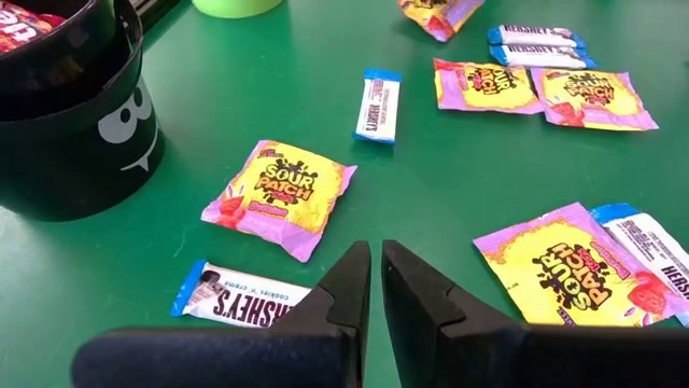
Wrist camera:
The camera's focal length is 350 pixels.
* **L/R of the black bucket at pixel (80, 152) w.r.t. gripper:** Left.
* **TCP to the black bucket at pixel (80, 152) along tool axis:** 9.1 centimeters.
